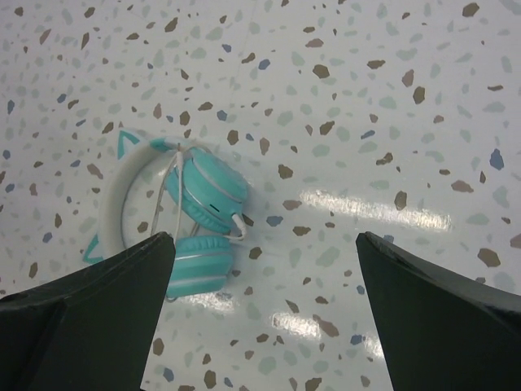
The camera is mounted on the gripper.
Query: quick check: the ear cup at (203, 264) left or right of the tool tip
Result: left
Query: How far are the fingers' ends from the pointed triangular cat ear at (96, 252)?
Result: 0.304 m
Query: The ear cup at (203, 264): how far in front of the fingers, along the direction the hand points?
Result: 0.062 m
